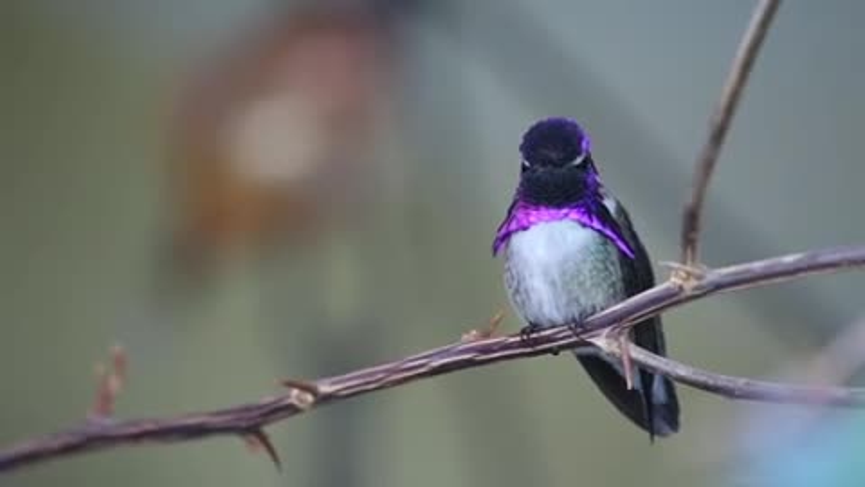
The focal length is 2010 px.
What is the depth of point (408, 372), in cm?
41.6
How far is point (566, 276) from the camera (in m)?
0.505
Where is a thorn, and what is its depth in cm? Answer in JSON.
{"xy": [109, 383], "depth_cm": 45.1}
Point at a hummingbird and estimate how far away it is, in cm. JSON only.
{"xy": [579, 262], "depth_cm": 48.9}
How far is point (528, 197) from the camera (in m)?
0.449
